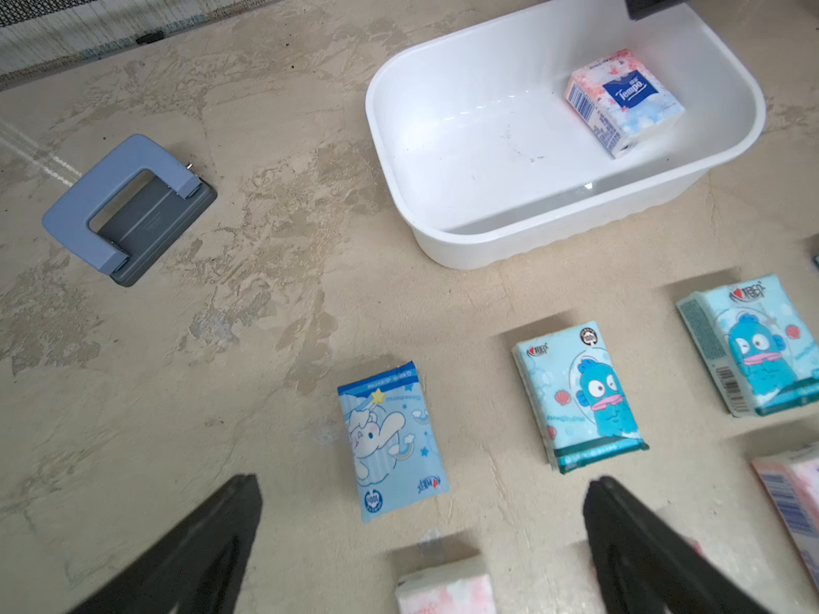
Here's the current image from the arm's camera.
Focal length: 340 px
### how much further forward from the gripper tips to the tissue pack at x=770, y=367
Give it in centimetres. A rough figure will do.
9 centimetres.

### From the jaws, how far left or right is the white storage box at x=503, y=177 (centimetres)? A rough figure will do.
6 centimetres to the right.

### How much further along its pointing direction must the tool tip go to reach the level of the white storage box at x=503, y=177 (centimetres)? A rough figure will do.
23 centimetres.

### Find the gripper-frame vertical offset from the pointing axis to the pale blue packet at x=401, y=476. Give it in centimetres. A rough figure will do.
8 centimetres down.

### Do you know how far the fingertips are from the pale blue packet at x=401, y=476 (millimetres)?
107 millimetres.

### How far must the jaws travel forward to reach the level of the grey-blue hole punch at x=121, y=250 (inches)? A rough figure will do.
8 inches.

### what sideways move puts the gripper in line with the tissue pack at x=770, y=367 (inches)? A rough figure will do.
8 inches to the right.

